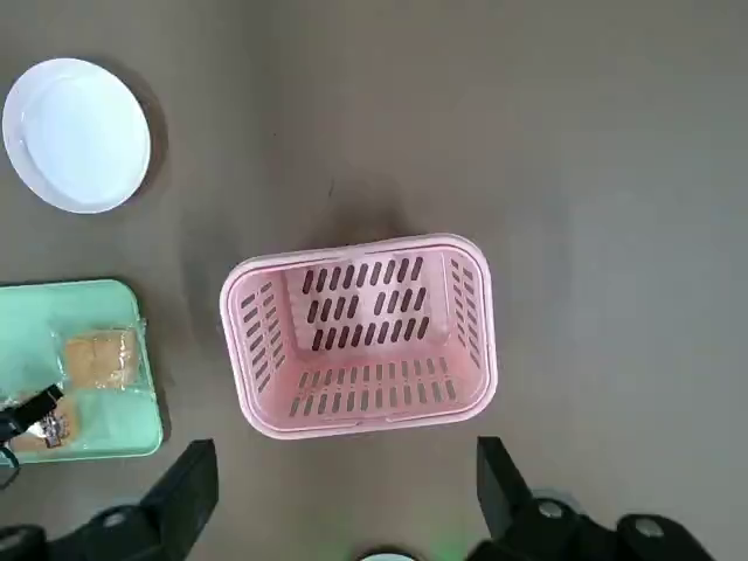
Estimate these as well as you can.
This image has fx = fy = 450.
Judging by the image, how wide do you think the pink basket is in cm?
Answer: About 27.3 centimetres.
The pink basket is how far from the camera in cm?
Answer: About 62.5 centimetres.
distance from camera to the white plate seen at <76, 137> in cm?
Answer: About 57.4 centimetres.
